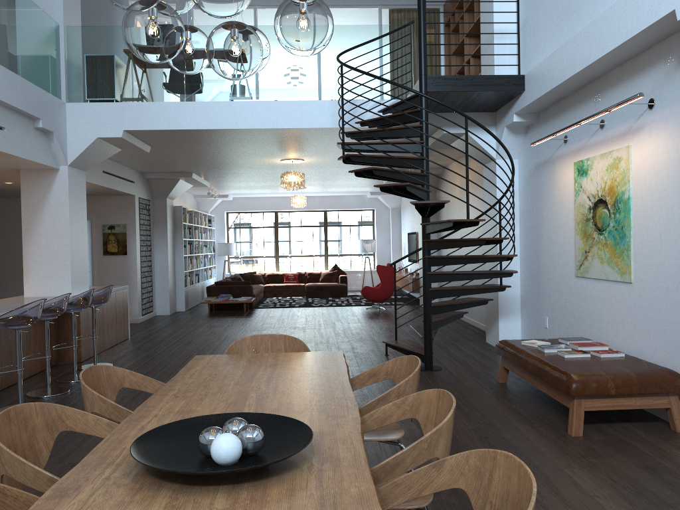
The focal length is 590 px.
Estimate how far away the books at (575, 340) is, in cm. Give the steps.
Edge pixels: (558, 341), (591, 340)
True size: about 32.1 cm
Size in the image = sqrt((591 - 558)^2 + (341 - 340)^2) = 33 px
Depth = focal length * true size / size in the image = 590 * 32.1 / 33 = 573.9 cm
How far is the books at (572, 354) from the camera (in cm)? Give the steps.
Edge pixels: (557, 354), (590, 354)
True size: about 28.2 cm
Size in the image = 590 - 557 = 33 px
Depth = focal length * true size / size in the image = 590 * 28.2 / 33 = 504.2 cm
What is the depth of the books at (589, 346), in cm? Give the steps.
Edge pixels: (570, 346), (608, 345)
True size: about 35.2 cm
Size in the image = sqrt((608 - 570)^2 + (346 - 345)^2) = 38 px
Depth = focal length * true size / size in the image = 590 * 35.2 / 38 = 546.5 cm
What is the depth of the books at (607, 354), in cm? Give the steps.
Edge pixels: (591, 354), (624, 353)
True size: about 28.4 cm
Size in the image = sqrt((624 - 591)^2 + (354 - 353)^2) = 33 px
Depth = focal length * true size / size in the image = 590 * 28.4 / 33 = 507.8 cm
